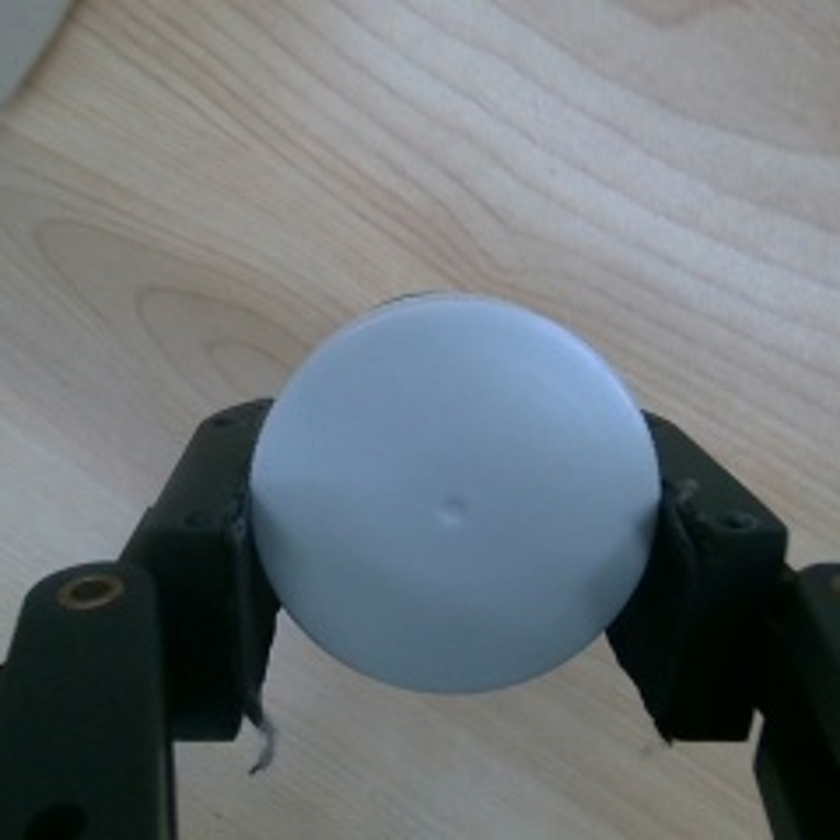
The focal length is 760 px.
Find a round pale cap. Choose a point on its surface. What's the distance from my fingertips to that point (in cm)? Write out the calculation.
Where the fingertips would meet: pixel (429, 478), depth ~ 11.2 cm
Round pale cap: pixel (453, 488), depth ~ 8.2 cm
Ahead = object depth - fingertip depth = 8.2 - 11.2 = -3.0 cm
Right of the fingertips ~ 0.0 cm
Down from the fingertips ~ -0.1 cm
Total distance = sqrt(ahead**2 + right**2 + down**2) = sqrt((-3.0)**2 + 0.0**2 + (-0.1)**2) = 3.0 cm
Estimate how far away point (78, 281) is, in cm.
18.6
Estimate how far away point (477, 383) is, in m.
0.081
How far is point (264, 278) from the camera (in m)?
0.181
